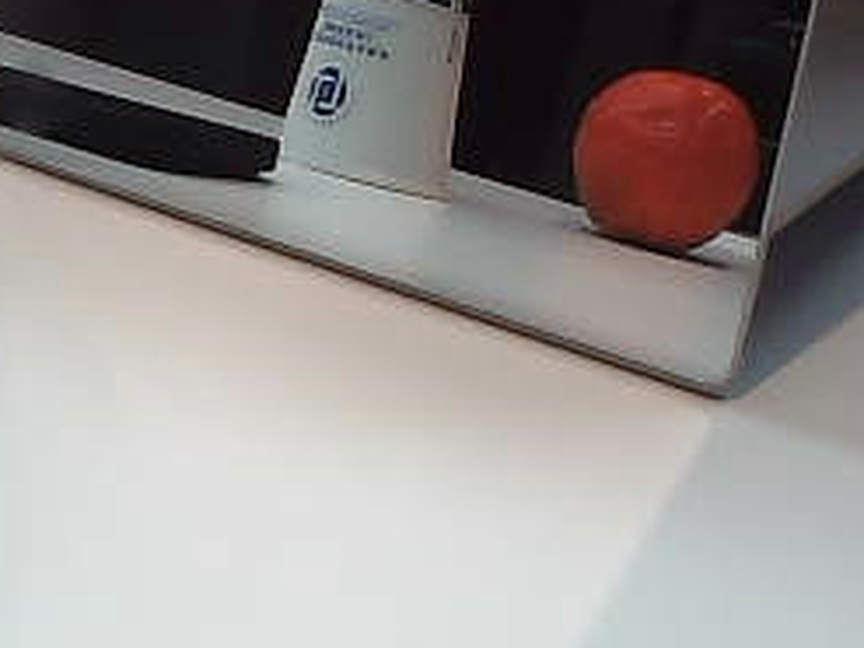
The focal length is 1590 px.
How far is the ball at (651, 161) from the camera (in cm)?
29.7
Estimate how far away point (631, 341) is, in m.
0.30
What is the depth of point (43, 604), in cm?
25.4
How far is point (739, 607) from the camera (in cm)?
24.9
